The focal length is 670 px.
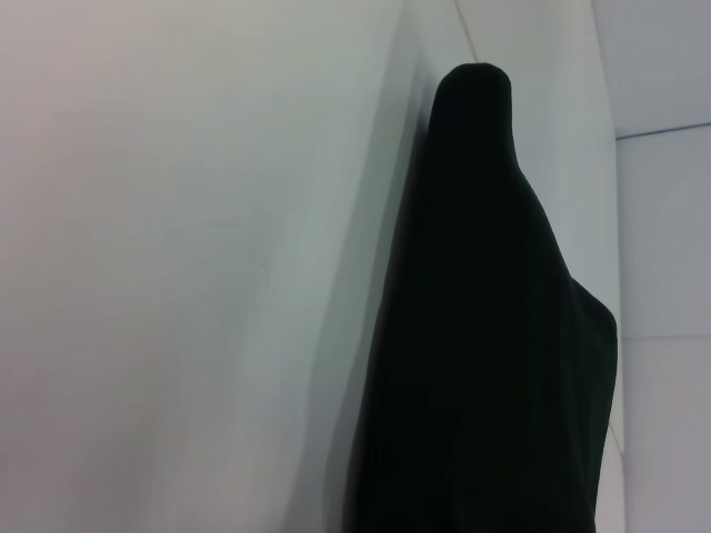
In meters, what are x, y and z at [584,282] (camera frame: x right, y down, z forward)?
(0.239, 0.012, 0.688)

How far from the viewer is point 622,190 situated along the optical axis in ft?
3.521

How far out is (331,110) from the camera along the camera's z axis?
0.217m

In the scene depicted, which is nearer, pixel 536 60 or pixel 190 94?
pixel 190 94

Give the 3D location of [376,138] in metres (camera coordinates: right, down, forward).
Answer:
(0.010, -0.048, 0.246)

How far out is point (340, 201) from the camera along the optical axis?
0.217 meters

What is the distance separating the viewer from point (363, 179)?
234mm

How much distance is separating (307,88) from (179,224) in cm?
7.6

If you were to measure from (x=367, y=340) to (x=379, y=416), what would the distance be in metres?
0.025

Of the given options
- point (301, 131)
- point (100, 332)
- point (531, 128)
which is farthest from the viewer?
point (531, 128)

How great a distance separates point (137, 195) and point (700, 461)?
874mm

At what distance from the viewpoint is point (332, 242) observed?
0.210 meters

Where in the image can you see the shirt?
[501, 334]

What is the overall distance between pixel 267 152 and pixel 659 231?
0.959 metres

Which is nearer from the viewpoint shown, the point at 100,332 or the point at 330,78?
the point at 100,332

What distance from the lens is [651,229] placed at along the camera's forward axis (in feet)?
3.339

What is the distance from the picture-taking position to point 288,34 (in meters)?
0.196

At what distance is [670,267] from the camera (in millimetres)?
975
